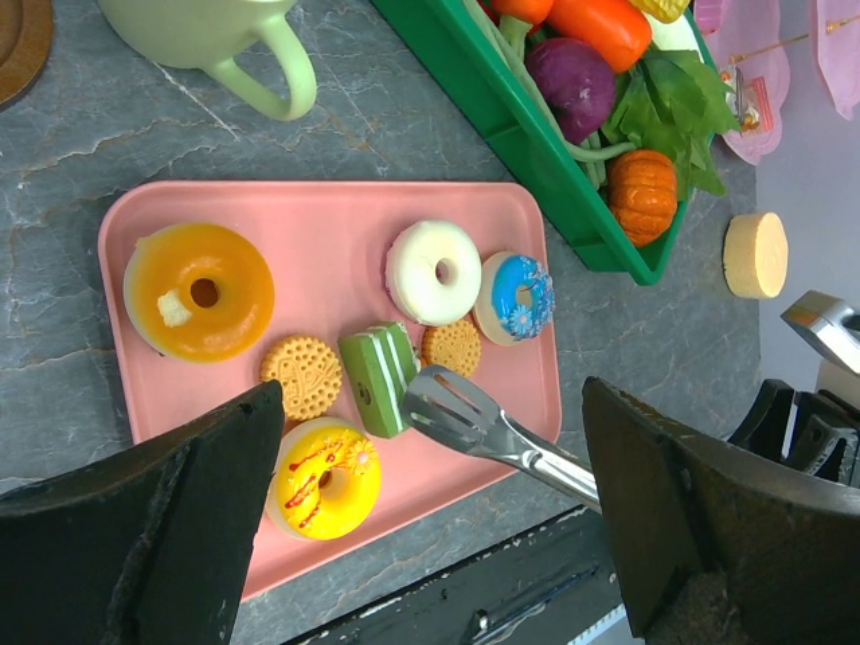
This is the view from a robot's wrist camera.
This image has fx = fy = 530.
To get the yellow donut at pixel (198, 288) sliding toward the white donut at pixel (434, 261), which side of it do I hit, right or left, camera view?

Left.

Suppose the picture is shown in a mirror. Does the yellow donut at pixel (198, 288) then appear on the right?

Yes.

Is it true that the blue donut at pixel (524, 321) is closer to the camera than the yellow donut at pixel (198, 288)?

No.

